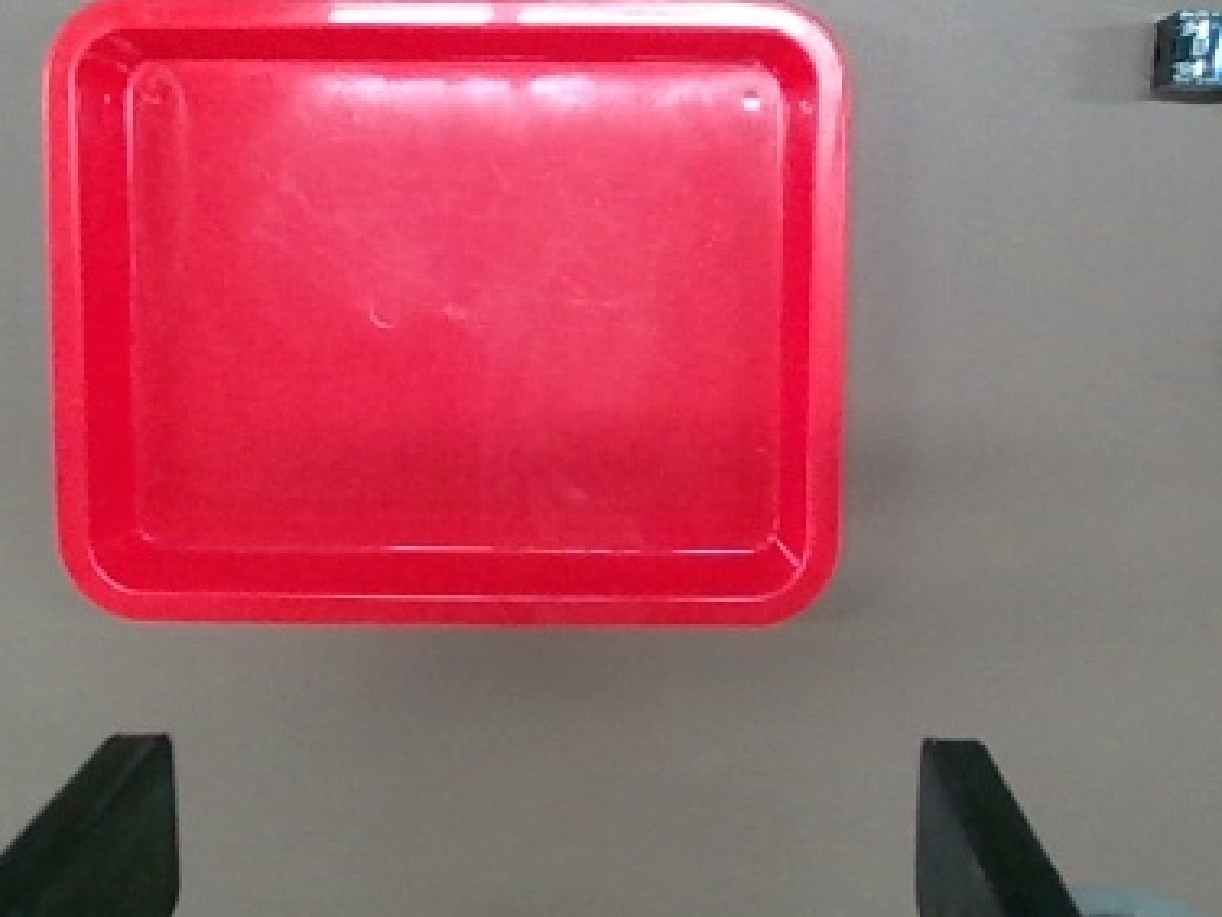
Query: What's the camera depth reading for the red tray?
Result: 55.3 cm
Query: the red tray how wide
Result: 32.9 cm
